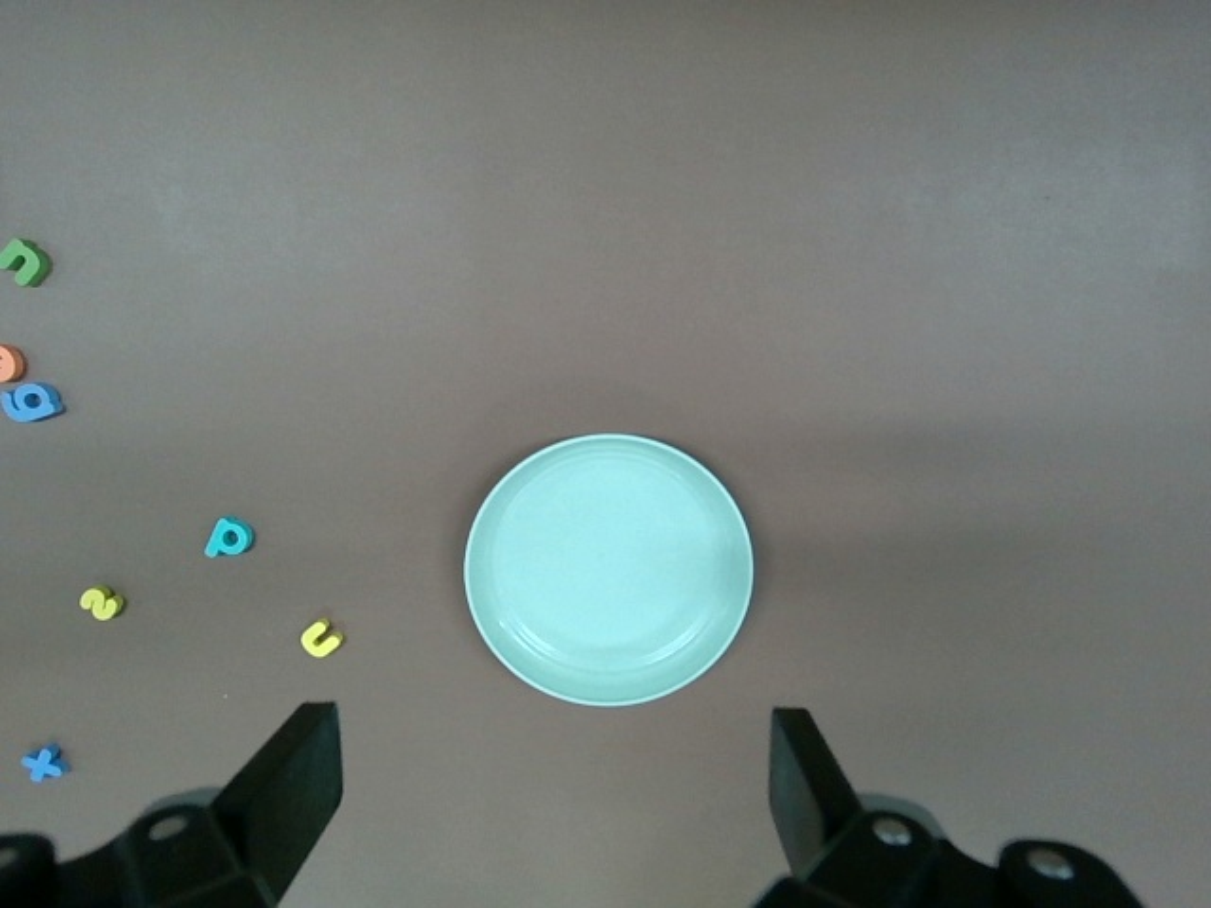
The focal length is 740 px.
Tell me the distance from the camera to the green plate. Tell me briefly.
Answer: Maybe 52.3 cm.
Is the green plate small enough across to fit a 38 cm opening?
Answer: Yes.
